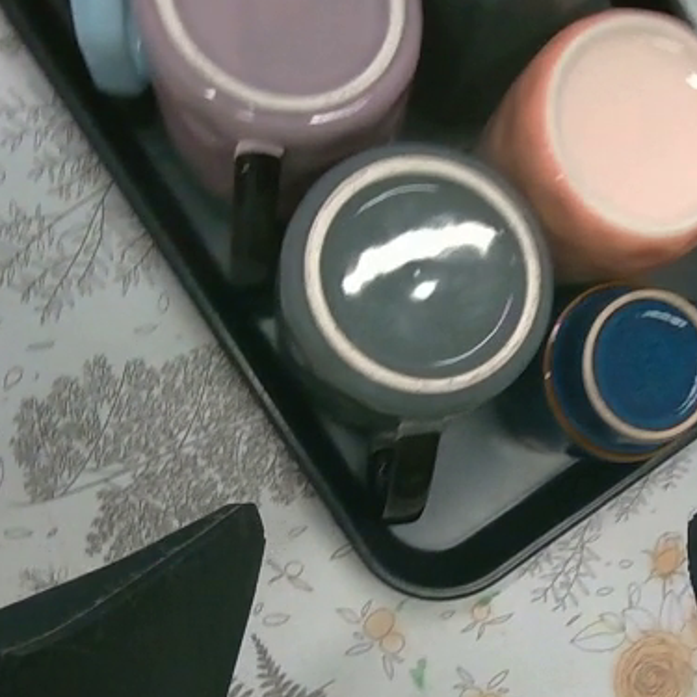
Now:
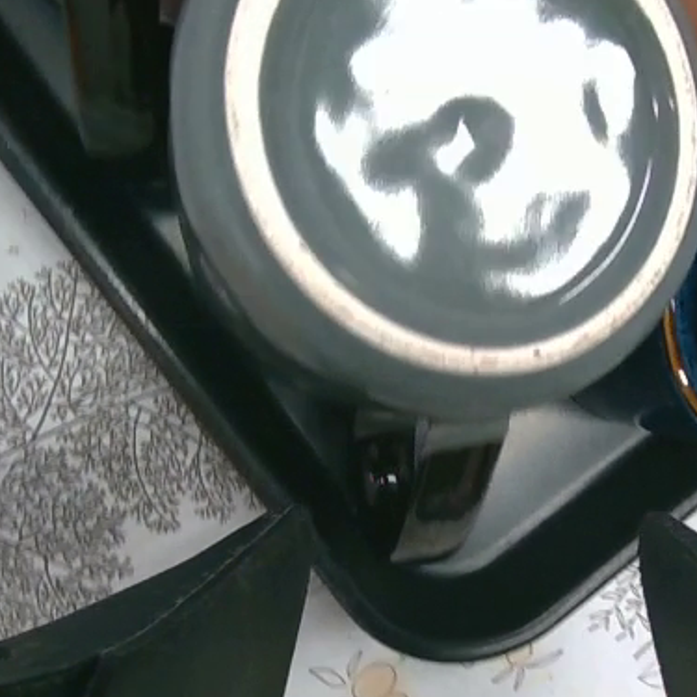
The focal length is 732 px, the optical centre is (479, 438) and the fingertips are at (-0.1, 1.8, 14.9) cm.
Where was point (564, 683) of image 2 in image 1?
[513, 638]
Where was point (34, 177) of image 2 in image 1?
[200, 297]
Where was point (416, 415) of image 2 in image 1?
[391, 415]
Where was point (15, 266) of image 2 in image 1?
[179, 346]
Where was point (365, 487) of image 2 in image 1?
[376, 481]
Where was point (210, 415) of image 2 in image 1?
[285, 434]
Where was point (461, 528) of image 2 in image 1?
[423, 500]
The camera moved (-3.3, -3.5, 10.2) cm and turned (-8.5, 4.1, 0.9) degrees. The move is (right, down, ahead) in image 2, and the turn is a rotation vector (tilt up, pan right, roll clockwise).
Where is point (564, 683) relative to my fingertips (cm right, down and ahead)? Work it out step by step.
Match in image 1: (513, 638)
Lens distortion: small
Corrected for the turn = (513, 638) rotated by (8.5, -4.1, -0.9) degrees = (462, 525)
Shift in y = 525 - 683 = -158 px
Pixels from centre = 525 - 438 = 87 px
Depth = (focal length * move down - pixels from centre * move ahead) / shift = (732 * (-3.5) - 87 * 10.2) / (-158) = (-2562 - 887.4) / (-158) = -3449.4 / (-158) = 21.8 cm
Right of the camera = (x - centre x) * depth / focal length = (564 - 479) * 21.8 / 732 = 2.5 cm
Down from the camera = (y - centre y) * depth / focal length = (683 - 438) * 21.8 / 732 = 7.3 cm
Offset = (right, down, depth) - fingertips = (2.5, 7.3, 21.8) - (-0.1, 1.8, 14.9) = (2.6, 5.5, 6.9) cm
Is that point where the fingertips would close? no
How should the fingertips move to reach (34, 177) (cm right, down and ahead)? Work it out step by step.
Match in image 1: (200, 297)
Lens distortion: small
Corrected for the turn = (200, 297) rotated by (8.5, -4.1, -0.9) degrees = (122, 179)
Shift in x = 122 - 34 = 88 px
Pixels from centre = 122 - 479 = -357 px
Depth = (focal length * move right - pixels from centre * move ahead) / shift = (732 * (-3.3) - (-357) * 10.2) / 88 = (-2415.6 - (-3641.4)) / 88 = 1225.8 / 88 = 13.9 cm
Right of the camera: about -8.6 cm
Down from the camera: about -5.0 cm
Offset = (right, down, depth) - fingertips = (-8.6, -5.0, 13.9) - (-0.1, 1.8, 14.9) = (-8.5, -6.8, -1.0) cm
Is that point where the fingertips would close? no
